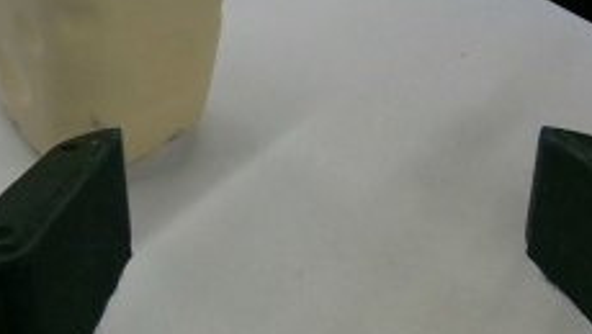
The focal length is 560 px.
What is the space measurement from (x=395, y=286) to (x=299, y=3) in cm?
22.6

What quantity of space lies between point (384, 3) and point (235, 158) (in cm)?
21.0

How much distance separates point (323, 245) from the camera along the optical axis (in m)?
0.264

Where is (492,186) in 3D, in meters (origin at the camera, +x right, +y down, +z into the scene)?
(0.110, 0.010, 0.318)

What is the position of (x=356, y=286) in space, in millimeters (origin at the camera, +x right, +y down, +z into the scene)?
(27, 53, 254)

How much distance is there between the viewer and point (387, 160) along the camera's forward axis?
1.023ft

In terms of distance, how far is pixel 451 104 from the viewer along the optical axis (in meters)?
0.359

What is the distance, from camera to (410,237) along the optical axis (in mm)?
280

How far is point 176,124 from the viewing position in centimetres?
26.5

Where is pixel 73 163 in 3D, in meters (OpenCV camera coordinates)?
(-0.033, -0.001, 0.083)

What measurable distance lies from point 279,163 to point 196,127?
0.048m

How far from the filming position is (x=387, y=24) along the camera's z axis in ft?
1.331

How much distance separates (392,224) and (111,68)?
155 mm

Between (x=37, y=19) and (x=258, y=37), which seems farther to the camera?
(x=258, y=37)

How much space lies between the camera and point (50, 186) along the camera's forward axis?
0.076 meters

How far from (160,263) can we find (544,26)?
14.86 inches

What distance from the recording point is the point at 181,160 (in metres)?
0.277

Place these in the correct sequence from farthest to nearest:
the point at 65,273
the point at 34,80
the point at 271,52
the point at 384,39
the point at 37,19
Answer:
the point at 384,39 → the point at 271,52 → the point at 34,80 → the point at 37,19 → the point at 65,273

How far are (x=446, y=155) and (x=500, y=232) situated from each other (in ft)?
0.177

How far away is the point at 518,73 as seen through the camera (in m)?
0.403

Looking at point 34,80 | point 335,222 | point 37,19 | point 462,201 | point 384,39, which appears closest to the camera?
point 37,19

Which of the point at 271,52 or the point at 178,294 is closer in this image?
the point at 178,294

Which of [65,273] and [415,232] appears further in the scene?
[415,232]
